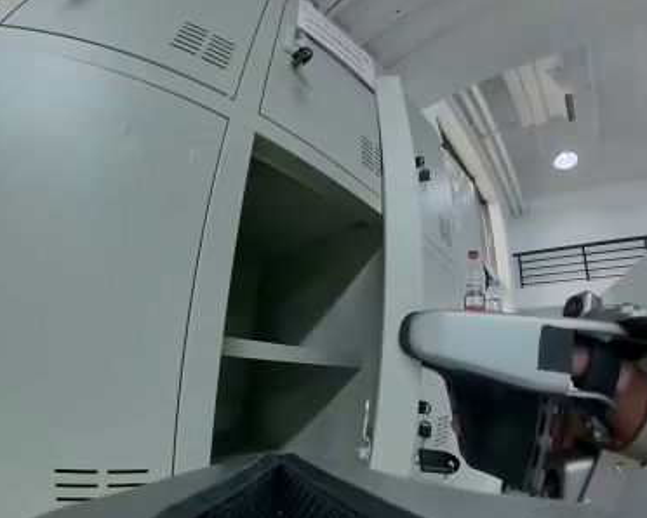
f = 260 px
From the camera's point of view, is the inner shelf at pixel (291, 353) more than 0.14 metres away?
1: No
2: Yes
2
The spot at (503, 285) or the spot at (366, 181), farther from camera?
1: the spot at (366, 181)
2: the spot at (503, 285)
2
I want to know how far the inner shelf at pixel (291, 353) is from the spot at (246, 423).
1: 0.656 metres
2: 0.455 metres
2
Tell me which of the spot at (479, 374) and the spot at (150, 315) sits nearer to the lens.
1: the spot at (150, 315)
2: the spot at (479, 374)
2
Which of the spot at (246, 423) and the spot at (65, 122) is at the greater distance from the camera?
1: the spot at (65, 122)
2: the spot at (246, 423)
2
